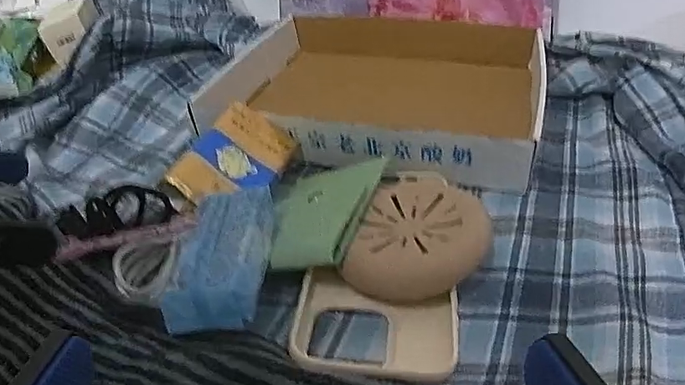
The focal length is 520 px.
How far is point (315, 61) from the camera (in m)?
0.481
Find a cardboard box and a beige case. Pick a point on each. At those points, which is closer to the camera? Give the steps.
Cardboard box: pixel (448, 97), depth ≈ 39.7 cm
Beige case: pixel (420, 331), depth ≈ 22.0 cm
Comparison: 22.0 < 39.7
Answer: beige case
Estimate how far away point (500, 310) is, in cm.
22.7
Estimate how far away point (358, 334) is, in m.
0.230
